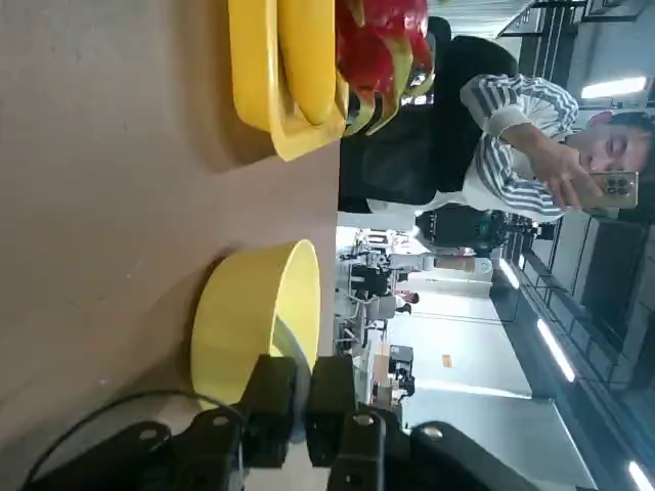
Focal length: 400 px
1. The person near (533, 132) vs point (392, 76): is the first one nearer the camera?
No
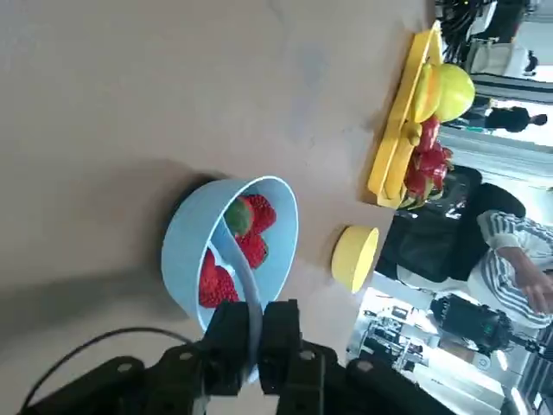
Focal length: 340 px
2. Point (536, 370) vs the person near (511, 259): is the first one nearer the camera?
No
